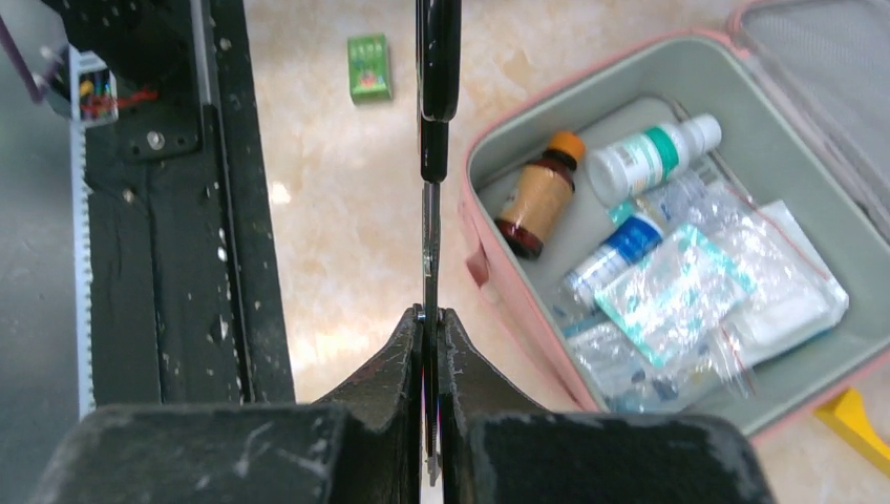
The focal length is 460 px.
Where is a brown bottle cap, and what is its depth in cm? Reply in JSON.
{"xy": [567, 142], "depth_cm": 35.3}
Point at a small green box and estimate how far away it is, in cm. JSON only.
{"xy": [368, 49], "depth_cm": 40.5}
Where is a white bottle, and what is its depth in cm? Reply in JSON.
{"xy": [629, 167], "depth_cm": 33.9}
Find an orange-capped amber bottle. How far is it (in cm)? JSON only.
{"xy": [538, 198], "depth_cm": 33.5}
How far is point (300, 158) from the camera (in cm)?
40.3
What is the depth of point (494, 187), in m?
0.382
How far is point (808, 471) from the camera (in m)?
0.336
